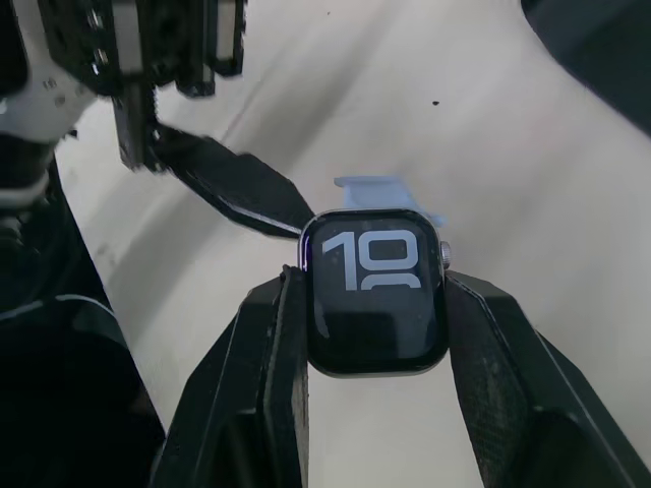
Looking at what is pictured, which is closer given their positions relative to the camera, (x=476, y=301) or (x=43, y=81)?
(x=476, y=301)

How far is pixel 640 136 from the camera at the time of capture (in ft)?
0.535

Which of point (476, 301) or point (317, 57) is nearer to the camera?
point (476, 301)

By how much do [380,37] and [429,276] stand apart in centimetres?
21.0

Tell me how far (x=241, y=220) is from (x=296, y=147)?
14.2cm

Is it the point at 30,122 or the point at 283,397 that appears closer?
the point at 283,397

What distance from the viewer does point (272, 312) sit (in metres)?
0.076

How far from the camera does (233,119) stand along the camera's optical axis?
0.301m

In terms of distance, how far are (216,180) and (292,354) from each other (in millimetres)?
88

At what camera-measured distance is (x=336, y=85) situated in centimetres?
26.1

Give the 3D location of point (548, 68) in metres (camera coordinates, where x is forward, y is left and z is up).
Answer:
(0.192, -0.109, 0.084)

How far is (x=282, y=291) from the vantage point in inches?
3.43

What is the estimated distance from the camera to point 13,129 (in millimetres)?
182

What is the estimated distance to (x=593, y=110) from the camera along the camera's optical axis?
17.5cm

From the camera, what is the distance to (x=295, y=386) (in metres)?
0.062

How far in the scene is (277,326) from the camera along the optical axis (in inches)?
2.78

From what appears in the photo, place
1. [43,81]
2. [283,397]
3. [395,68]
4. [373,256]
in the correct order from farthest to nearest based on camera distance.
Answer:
[395,68]
[43,81]
[373,256]
[283,397]

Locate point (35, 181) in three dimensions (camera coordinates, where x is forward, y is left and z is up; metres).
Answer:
(0.219, 0.163, 0.033)

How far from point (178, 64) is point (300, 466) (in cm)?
12.3

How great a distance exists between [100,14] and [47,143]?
0.125m

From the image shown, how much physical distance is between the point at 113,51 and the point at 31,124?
10.4cm

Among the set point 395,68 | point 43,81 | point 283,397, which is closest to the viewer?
point 283,397

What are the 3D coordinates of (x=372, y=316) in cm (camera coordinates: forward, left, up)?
(9.4, -1.1, -1.8)
